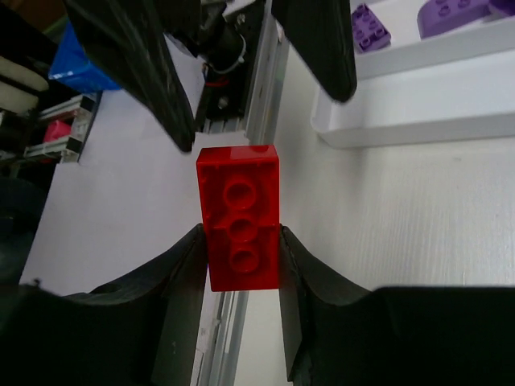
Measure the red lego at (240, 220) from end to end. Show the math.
True span: about 6.6 cm
Endpoints: (236, 147), (244, 289)
Span in the image = sqrt((244 - 236)^2 + (289 - 147)^2) = 142 px
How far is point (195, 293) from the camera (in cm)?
11.3
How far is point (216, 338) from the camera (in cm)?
37.6
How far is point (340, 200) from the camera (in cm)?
33.1
